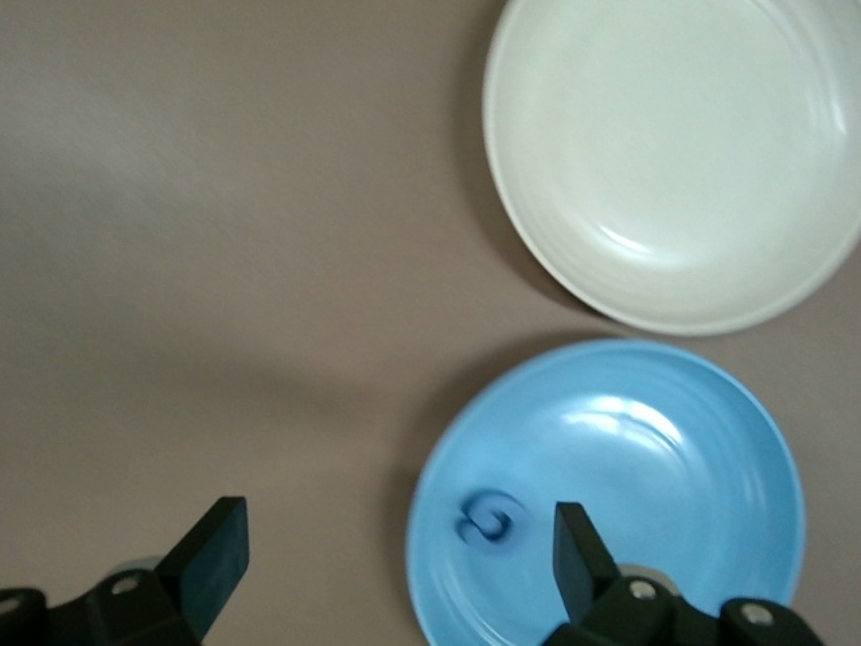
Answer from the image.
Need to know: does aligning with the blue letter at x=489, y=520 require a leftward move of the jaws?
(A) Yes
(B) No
(B)
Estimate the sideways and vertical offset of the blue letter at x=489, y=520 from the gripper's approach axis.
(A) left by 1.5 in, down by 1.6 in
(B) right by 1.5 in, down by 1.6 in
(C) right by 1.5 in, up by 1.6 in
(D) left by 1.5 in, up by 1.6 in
(B)
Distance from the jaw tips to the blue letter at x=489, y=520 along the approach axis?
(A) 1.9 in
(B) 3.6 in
(B)
